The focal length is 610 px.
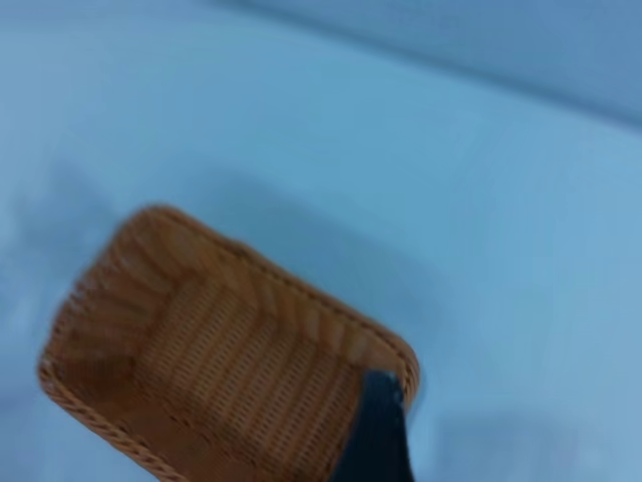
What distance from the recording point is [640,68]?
1.904 feet

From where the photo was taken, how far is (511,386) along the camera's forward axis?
23.42 inches

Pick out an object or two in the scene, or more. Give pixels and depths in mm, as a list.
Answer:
- brown basket (216,373): 617 mm

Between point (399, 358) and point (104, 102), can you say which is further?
point (104, 102)

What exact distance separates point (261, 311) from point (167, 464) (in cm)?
18.0

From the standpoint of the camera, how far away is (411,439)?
59.6 centimetres

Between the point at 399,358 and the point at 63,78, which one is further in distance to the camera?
the point at 63,78

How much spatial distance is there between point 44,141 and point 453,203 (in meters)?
0.50

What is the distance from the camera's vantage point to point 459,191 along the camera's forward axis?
0.65 metres

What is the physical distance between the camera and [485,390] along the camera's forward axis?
598mm

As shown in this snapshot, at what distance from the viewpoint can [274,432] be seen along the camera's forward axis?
0.59 meters

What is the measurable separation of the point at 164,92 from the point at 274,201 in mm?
204

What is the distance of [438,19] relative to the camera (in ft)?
2.10

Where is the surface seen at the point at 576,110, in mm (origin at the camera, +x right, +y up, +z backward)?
(277, 144, -654)

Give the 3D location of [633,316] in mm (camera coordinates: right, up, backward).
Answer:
(305, -68, -591)

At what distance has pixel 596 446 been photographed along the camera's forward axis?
0.57m
